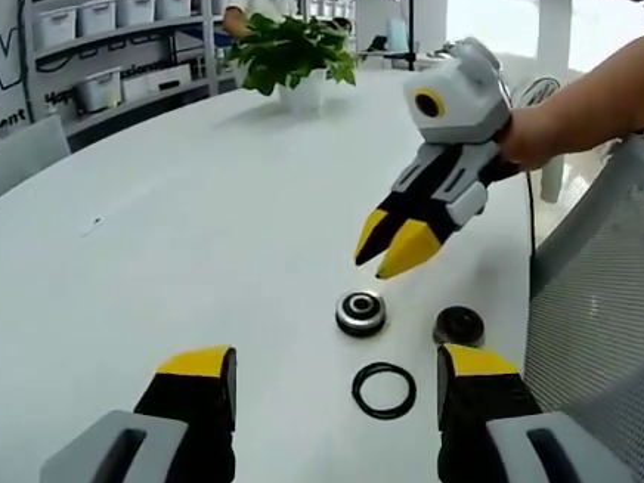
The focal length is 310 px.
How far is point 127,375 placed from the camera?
222 millimetres

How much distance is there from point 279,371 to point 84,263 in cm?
32.3

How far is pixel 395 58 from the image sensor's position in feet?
5.89

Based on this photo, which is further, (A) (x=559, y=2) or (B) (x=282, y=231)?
(A) (x=559, y=2)

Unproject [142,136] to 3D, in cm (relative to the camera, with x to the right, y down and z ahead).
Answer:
(-56.6, -30.6, 81.9)

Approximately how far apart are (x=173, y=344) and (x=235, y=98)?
1115 millimetres

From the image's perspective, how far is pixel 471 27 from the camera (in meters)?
3.84

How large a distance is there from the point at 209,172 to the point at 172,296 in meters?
0.31

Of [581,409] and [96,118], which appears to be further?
[96,118]

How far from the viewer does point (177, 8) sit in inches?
65.54

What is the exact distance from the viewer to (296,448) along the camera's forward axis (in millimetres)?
181

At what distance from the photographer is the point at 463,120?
0.20m

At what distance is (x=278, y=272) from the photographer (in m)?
0.33

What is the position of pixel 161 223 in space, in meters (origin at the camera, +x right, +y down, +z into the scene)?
(-0.233, -0.020, 0.413)

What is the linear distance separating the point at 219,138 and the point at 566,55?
557.0 centimetres

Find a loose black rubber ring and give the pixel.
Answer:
(384, 390)

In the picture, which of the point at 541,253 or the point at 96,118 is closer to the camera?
the point at 541,253

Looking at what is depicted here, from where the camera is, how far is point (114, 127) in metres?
2.04
